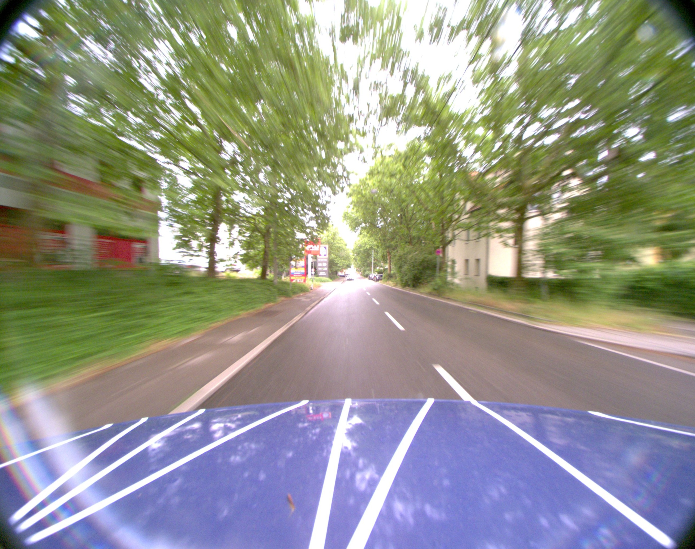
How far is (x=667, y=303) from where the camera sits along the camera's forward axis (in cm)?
954

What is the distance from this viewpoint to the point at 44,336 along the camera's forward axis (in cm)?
352

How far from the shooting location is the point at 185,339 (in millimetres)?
5791

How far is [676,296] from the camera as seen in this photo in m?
9.27

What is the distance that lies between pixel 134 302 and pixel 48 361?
5.55 feet

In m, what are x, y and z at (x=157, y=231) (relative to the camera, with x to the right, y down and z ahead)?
(-3.84, -0.92, 4.89)

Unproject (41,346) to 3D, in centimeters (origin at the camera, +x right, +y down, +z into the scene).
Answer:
(-443, 99, 351)

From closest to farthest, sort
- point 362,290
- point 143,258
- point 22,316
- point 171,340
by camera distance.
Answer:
point 22,316, point 171,340, point 143,258, point 362,290

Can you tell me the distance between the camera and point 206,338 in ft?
20.4

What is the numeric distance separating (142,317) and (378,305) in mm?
9834

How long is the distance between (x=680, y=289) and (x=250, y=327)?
15.7 metres

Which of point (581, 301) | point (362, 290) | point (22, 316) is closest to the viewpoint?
point (22, 316)

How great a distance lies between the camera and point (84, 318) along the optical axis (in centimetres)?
438

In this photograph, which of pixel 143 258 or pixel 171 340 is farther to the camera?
pixel 143 258

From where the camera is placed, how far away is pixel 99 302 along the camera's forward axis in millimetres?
4734

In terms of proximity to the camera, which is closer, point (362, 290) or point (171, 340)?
point (171, 340)

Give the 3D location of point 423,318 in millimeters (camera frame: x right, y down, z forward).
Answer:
(2759, 1528, 9042)

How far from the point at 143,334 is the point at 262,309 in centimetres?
527

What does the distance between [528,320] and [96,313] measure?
34.0ft

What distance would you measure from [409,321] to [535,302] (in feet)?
14.9

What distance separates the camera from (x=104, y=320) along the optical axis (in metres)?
4.61

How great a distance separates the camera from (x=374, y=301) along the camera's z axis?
14675 millimetres

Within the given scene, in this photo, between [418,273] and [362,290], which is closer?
[418,273]
